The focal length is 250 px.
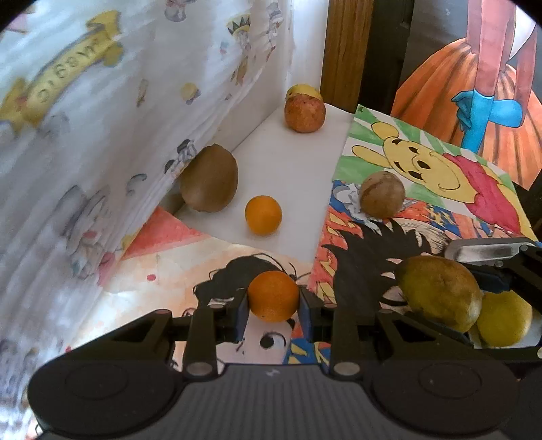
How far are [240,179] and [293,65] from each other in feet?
0.946

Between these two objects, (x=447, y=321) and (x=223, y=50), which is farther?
(x=223, y=50)

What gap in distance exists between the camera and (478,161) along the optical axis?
0.357 metres

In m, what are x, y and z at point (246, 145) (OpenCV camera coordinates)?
(-0.036, -0.122, 0.322)

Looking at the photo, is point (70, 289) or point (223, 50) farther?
point (223, 50)

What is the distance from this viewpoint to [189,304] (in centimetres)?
17.3

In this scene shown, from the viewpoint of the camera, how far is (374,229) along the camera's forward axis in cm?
23.1

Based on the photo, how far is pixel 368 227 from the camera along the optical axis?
0.232m

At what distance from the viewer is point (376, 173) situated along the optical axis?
0.231 meters

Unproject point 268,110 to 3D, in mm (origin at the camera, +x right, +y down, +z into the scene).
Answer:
(-8, -206, 378)

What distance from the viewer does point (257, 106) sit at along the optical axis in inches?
13.08

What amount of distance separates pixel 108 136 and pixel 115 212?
48mm

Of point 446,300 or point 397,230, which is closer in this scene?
point 446,300

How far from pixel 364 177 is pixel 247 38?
0.207 metres

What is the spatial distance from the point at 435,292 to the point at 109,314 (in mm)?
229

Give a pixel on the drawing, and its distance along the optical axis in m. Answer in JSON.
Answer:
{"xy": [440, 189], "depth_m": 0.290}

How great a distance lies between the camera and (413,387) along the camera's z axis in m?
0.046

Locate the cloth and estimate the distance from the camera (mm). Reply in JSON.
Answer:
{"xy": [101, 135], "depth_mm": 92}

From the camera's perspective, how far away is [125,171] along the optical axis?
126 mm
